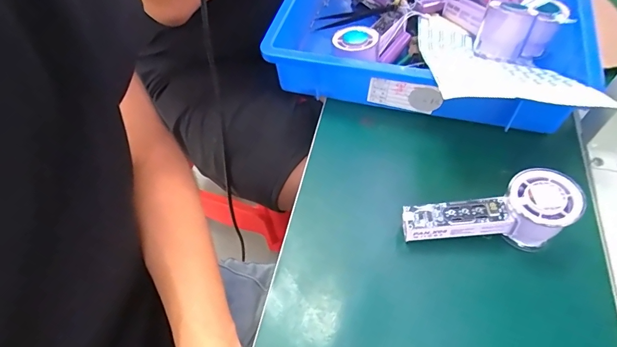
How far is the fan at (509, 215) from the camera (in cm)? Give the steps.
Opposite edges: (405, 241), (579, 188)
Actual size ≈ 17.3 cm
Size in pixels = √((579 − 405)² + (241 − 188)²) = 182 px
Focal length ≈ 380 px
Distance = focal length × actual size / size in pixels = 380 × 17.3 / 182 = 36.1 cm
